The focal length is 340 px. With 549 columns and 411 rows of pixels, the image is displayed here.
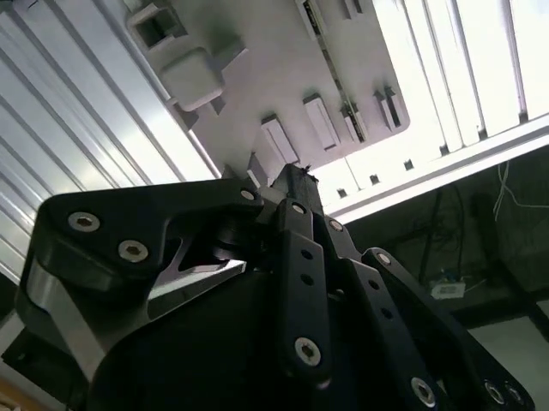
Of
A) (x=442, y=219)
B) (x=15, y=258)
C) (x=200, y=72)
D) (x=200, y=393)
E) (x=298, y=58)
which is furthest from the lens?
(x=442, y=219)

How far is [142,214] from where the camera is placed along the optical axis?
0.270 feet

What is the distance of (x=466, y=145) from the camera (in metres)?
0.363

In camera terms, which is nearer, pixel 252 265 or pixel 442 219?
pixel 252 265

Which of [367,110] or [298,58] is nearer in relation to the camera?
[298,58]

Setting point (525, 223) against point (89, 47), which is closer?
point (89, 47)

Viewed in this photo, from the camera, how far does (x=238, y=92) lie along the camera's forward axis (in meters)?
0.337

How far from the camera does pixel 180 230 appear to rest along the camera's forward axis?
0.094 m

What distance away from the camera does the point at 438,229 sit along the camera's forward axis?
138.4 centimetres

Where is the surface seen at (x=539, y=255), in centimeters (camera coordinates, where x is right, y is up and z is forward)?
(114.6, -22.5, 144.6)

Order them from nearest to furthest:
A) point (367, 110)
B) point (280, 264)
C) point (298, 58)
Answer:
point (280, 264) → point (298, 58) → point (367, 110)

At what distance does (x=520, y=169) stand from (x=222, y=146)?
51.72 inches

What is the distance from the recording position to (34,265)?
0.073 meters

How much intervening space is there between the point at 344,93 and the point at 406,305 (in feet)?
0.886

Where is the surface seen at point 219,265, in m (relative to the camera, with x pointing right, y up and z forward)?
(-0.017, -0.020, 0.109)

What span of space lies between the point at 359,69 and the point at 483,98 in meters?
0.131

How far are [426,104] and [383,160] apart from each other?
2.83 inches

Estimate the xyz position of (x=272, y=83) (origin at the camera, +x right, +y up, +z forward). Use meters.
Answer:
(-0.001, 0.118, 0.332)

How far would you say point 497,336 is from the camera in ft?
4.795

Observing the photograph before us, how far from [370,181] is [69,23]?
346mm

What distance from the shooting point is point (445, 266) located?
1.492 meters

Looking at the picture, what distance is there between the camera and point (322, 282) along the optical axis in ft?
0.279

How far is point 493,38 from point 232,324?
363mm
